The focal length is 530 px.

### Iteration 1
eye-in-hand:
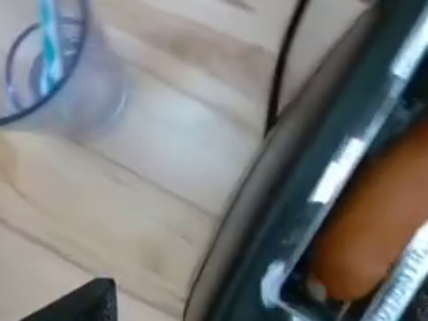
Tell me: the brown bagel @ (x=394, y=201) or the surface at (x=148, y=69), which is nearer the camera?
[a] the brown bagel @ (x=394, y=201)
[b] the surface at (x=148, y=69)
a


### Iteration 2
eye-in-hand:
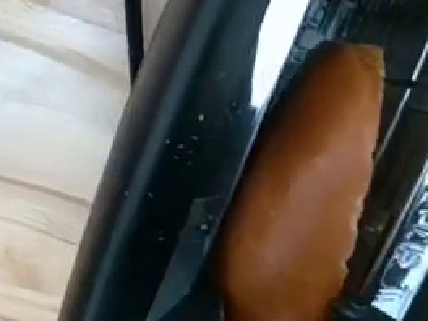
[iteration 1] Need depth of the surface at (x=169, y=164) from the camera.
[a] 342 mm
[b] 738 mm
a

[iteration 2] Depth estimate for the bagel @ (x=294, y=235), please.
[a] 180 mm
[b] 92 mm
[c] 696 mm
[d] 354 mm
b

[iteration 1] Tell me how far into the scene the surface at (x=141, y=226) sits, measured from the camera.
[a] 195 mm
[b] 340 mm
b

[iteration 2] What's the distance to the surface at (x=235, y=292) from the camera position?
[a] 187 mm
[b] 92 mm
b

